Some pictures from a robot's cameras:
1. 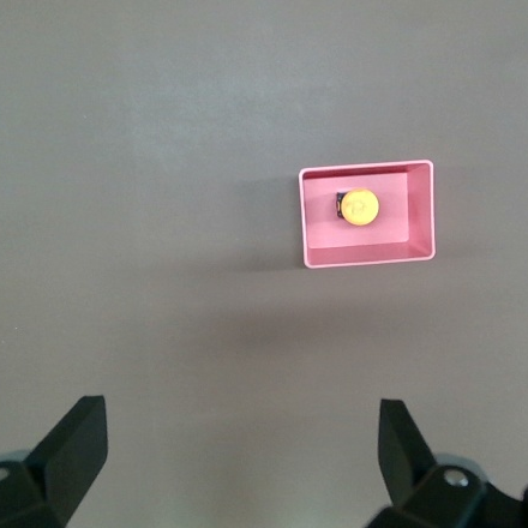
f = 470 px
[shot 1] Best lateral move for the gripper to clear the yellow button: left.
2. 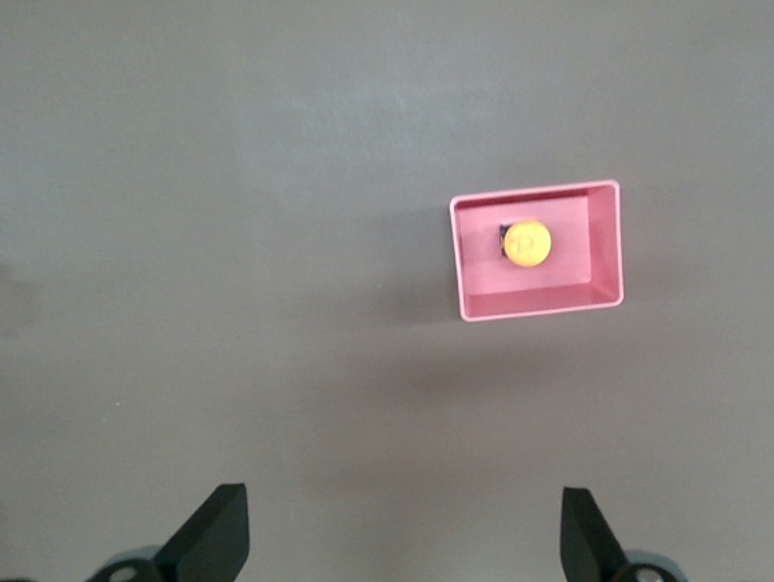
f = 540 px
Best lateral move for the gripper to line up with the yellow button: right.
